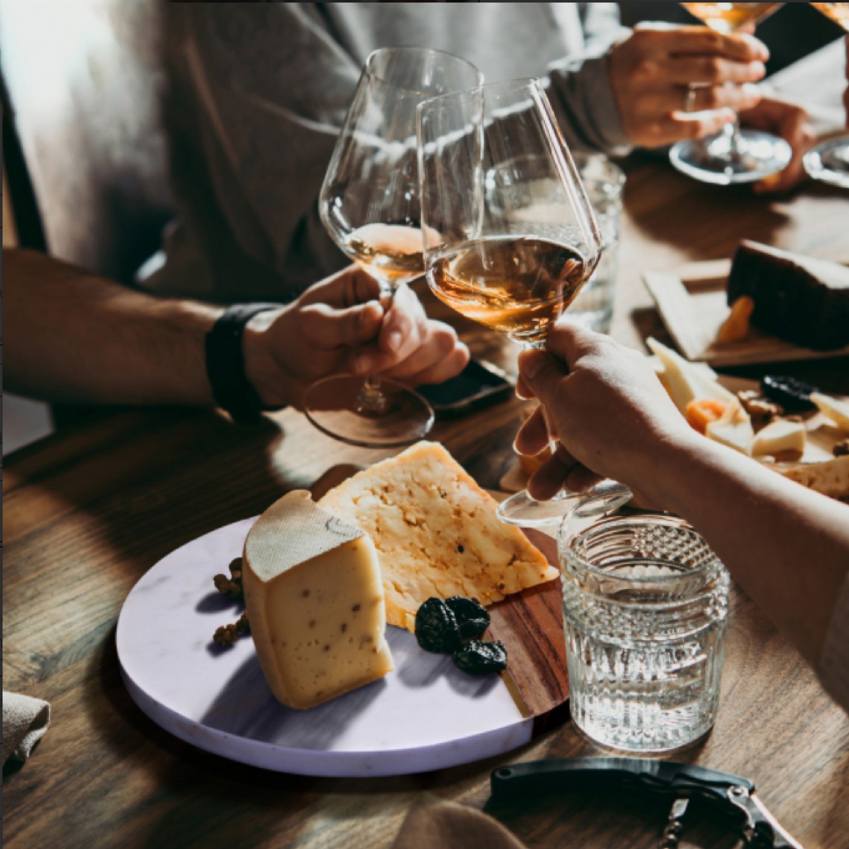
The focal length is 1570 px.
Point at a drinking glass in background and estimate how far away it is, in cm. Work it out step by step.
Position in the image: (503, 222)
Opposite edges: (483, 86), (547, 521)
Span in pixels = √((547 − 483)² + (521 − 86)²) = 440 px
Physical span ≈ 22.7 cm
Depth = focal length × physical span ÷ span in pixels = 1570 × 22.7 ÷ 440 = 81.0 cm
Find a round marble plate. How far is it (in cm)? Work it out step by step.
Position in the image: (272, 729)
Opposite edges: (119, 631), (523, 743)
Span in pixels = √((523 − 119)² + (743 − 631)²) = 419 px
Physical span ≈ 20.4 cm
Depth = focal length × physical span ÷ span in pixels = 1570 × 20.4 ÷ 419 = 76.4 cm
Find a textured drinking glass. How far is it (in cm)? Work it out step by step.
Position in the image: (643, 630)
Opposite edges: (629, 516), (656, 752)
Span in pixels = √((656 − 629)² + (752 − 516)²) = 238 px
Physical span ≈ 11.1 cm
Depth = focal length × physical span ÷ span in pixels = 1570 × 11.1 ÷ 238 = 73.2 cm
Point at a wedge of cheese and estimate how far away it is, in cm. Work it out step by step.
Position in the image: (435, 532)
Opposite edges: (348, 480), (525, 588)
Span in pixels = √((525 − 348)² + (588 − 480)²) = 207 px
Physical span ≈ 11.4 cm
Depth = focal length × physical span ÷ span in pixels = 1570 × 11.4 ÷ 207 = 86.5 cm
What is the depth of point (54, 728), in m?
0.767
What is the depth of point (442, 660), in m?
0.785
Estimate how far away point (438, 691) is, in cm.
76.8
